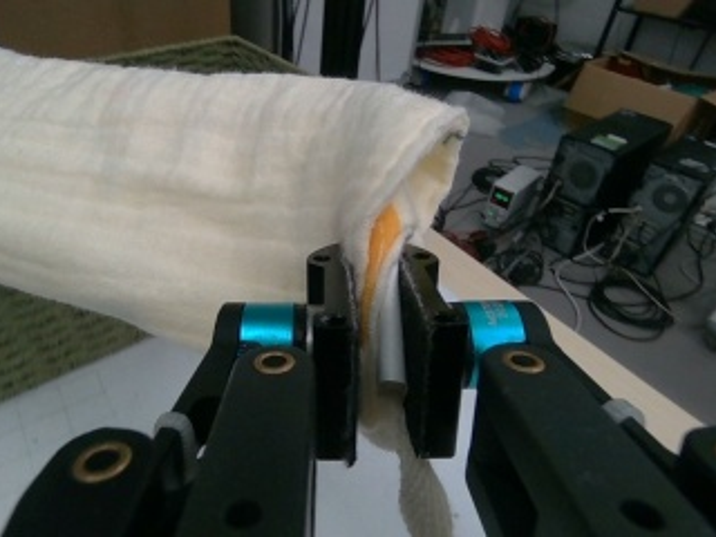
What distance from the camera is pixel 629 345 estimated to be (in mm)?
1345

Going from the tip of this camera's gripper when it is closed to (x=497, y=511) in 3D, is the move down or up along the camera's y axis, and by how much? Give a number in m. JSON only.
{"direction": "down", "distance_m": 0.027}

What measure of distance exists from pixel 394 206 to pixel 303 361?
0.149 feet

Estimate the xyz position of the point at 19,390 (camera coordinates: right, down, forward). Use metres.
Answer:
(-0.209, 0.075, 0.282)

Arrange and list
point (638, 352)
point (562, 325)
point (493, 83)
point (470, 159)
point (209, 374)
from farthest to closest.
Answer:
point (493, 83) > point (470, 159) > point (638, 352) > point (562, 325) > point (209, 374)

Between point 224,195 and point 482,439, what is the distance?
9.0cm

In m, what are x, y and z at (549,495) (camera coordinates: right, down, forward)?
(0.020, 0.023, 0.052)

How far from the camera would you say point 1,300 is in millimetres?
246

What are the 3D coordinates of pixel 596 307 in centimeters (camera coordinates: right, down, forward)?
(67.4, 11.1, 144.1)

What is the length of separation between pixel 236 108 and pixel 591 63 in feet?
8.353

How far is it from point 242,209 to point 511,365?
0.275 ft

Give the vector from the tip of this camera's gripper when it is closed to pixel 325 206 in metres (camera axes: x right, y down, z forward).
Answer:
(-0.007, -0.021, 0.004)

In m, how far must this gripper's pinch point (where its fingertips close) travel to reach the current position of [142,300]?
0.064

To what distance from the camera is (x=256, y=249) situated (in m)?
0.128

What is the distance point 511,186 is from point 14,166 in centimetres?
158.7

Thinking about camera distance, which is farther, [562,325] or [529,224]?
[529,224]

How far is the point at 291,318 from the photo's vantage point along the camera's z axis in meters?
0.082

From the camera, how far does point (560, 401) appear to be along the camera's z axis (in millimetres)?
62

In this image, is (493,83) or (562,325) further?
(493,83)

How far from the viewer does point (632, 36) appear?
266.8 centimetres

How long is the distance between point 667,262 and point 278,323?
1874 mm

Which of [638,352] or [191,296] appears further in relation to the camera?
[638,352]

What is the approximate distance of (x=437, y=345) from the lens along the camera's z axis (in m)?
0.076

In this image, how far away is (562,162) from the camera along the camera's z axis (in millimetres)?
1487

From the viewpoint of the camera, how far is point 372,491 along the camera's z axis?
268 millimetres

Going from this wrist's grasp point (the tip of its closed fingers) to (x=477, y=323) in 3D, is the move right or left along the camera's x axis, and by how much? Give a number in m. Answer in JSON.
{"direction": "right", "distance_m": 0.020}

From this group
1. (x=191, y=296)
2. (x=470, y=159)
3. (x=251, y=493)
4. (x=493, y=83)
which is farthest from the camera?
(x=493, y=83)
